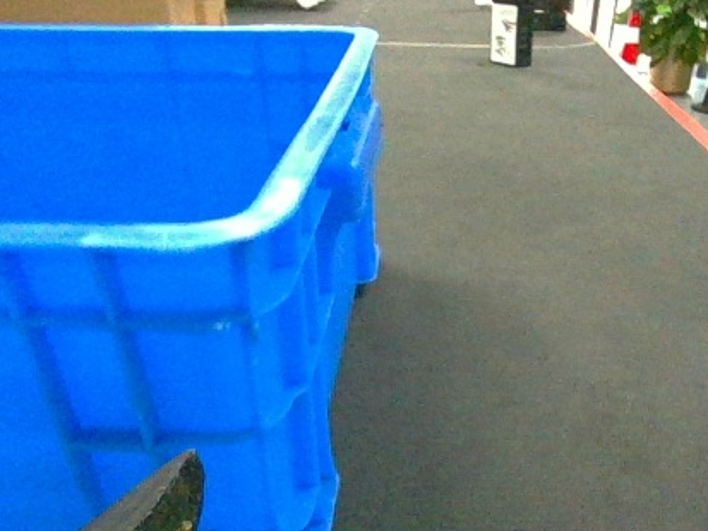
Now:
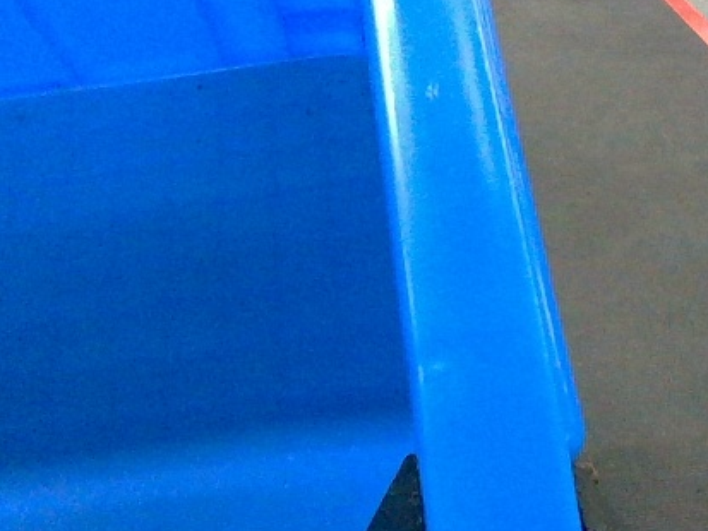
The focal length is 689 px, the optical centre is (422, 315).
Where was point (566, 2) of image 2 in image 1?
[564, 88]
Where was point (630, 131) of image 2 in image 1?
[596, 168]
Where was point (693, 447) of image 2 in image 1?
[589, 355]
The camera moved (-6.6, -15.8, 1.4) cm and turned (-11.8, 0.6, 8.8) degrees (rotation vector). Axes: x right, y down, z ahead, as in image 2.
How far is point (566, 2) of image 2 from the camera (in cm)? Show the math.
Same point in image 1: (564, 88)
Lens distortion: small
Corrected for the turn = (564, 88) rotated by (11.8, -0.6, -8.8) degrees = (519, -104)
Disparity in y = -104 - 2 = -106 px
Pixels from centre = -104 - 315 = -419 px
Depth = (focal length * move down - pixels from centre * move ahead) / disparity = (689 * (-15.8) - (-419) * 1.4) / (-106) = (-10886.2 - (-586.6)) / (-106) = -10299.6 / (-106) = 97.2 cm
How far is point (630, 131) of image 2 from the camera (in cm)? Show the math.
Same point in image 1: (596, 168)
Lens distortion: small
Corrected for the turn = (596, 168) rotated by (11.8, -0.6, -8.8) degrees = (563, -15)
Disparity in y = -15 - 131 = -146 px
Pixels from centre = -15 - 315 = -330 px
Depth = (focal length * move down - pixels from centre * move ahead) / disparity = (689 * (-15.8) - (-330) * 1.4) / (-146) = (-10886.2 - (-462)) / (-146) = -10424.2 / (-146) = 71.4 cm
